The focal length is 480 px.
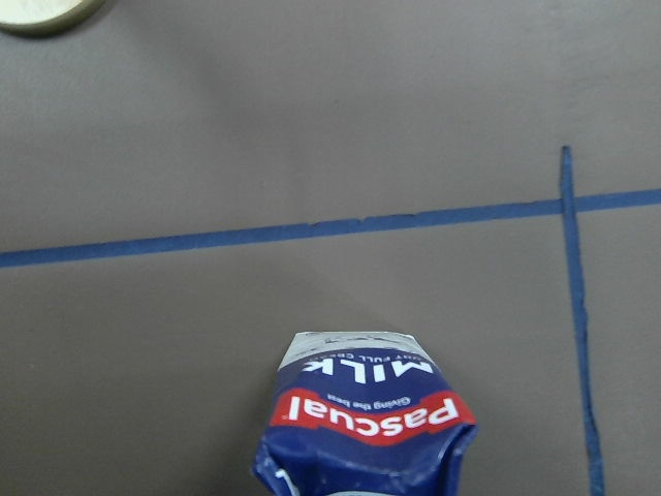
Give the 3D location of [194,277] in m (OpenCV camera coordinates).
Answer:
(-0.088, 0.017, 0.310)

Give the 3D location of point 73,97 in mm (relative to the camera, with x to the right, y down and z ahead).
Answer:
(-169, -100, 314)

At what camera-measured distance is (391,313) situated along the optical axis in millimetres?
309

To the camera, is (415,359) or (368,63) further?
(368,63)

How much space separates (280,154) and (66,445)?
0.232 meters

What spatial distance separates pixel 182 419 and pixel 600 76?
35.0 cm

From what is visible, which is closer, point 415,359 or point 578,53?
point 415,359

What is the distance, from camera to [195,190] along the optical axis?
312mm

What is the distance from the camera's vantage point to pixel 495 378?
1.008 ft

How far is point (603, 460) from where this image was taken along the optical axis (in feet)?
1.000

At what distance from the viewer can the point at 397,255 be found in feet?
1.018

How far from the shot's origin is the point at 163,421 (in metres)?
0.307

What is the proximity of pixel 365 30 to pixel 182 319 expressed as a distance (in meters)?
0.223

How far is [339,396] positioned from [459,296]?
5.33 inches

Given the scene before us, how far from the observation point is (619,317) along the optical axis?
1.011ft

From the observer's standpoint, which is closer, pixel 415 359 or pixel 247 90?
pixel 415 359

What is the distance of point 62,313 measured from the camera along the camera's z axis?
12.19 inches

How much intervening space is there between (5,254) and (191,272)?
0.122 meters

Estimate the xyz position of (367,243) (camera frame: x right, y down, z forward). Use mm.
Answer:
(23, -5, 311)

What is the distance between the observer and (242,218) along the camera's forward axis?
31.2 cm

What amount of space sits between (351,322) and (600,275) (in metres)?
0.163
